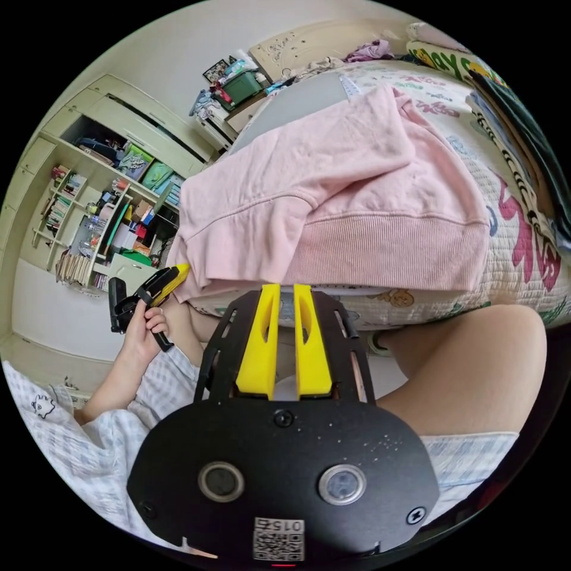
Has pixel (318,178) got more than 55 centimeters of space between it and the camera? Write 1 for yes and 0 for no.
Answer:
0
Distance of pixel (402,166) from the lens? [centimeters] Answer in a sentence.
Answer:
The camera sees pixel (402,166) at a depth of 20.8 centimeters.
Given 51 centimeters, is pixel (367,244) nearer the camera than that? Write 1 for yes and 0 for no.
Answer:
1
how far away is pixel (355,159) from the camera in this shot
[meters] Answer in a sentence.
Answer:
Looking through the camera, pixel (355,159) is about 0.234 meters away.
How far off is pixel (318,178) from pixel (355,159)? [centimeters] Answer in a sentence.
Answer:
The direct distance between pixel (355,159) and pixel (318,178) works out to 8.2 centimeters.
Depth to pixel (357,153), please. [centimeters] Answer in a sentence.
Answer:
The z-distance from the camera to pixel (357,153) is 23.7 centimeters.
